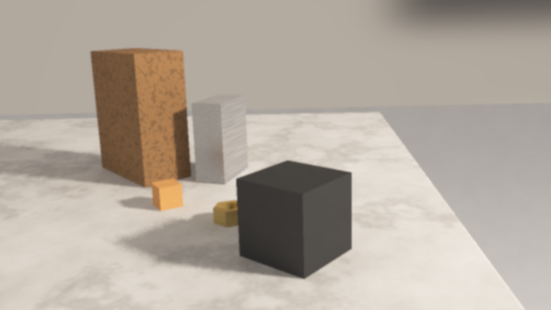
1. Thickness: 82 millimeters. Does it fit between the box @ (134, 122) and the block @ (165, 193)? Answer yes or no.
no
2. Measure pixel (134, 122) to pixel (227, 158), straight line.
100 millimeters
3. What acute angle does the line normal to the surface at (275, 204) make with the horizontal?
0°
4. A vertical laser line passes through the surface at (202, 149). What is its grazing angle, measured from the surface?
0°
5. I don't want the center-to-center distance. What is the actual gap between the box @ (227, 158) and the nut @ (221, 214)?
87 millimeters
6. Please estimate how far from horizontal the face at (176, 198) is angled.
90°
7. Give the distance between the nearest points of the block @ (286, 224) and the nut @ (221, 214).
38 millimeters
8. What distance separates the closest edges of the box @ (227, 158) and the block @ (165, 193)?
55 millimeters
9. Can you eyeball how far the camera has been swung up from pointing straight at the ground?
75°
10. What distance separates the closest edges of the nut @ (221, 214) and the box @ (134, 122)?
120 millimeters
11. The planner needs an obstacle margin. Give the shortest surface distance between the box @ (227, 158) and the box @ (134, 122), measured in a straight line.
15 millimeters
